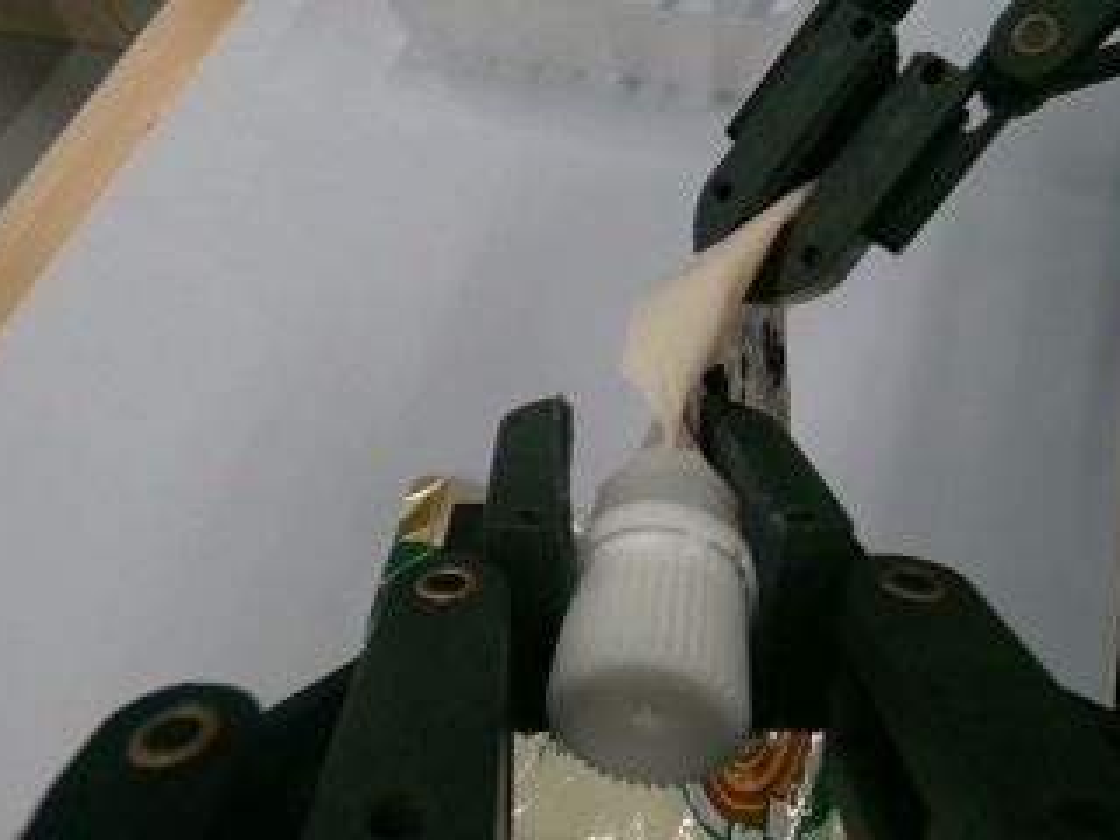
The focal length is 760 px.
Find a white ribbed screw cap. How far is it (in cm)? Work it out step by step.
Pixel: (649, 684)
Edges: (567, 613), (745, 618)
Size in pixels = √((745 - 567)² + (618 - 613)²) = 178 px
True size ≈ 1.8 cm
Depth = focal length × true size / size in pixels = 760 × 1.8 / 178 = 7.7 cm
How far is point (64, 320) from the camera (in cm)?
37.8
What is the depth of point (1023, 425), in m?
0.28
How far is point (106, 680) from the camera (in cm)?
29.4
